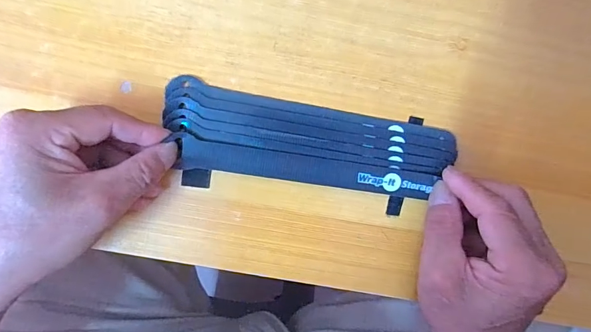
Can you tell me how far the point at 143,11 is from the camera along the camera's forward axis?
263mm

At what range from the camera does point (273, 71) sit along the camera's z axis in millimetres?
271

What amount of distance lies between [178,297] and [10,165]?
26.4 cm

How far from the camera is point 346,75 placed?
274 millimetres

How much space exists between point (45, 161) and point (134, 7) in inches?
4.75

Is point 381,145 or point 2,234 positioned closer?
point 2,234

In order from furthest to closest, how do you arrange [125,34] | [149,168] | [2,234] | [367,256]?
[367,256]
[125,34]
[149,168]
[2,234]

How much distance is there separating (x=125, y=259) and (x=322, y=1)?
0.285 meters

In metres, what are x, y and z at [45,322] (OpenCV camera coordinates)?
(-0.203, 0.127, 0.322)

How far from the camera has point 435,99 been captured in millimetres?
278

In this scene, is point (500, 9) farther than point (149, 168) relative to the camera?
Yes

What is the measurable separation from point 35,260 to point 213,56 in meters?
0.159

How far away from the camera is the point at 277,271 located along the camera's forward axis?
0.288 m

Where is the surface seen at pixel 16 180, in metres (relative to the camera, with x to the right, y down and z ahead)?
(-0.139, 0.007, 0.198)

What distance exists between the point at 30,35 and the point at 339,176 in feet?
0.734

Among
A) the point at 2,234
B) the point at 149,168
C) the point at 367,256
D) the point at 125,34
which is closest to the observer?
the point at 2,234

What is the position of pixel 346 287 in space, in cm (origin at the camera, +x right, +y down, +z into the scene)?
(3.7, 9.0, 29.4)

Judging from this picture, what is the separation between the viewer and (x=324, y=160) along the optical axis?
0.279 meters

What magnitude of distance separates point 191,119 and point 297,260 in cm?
12.5

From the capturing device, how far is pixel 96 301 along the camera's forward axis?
1.132 feet

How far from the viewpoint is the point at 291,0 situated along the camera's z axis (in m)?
0.267

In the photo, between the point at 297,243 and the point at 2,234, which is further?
the point at 297,243

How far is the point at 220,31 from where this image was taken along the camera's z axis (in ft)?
0.876
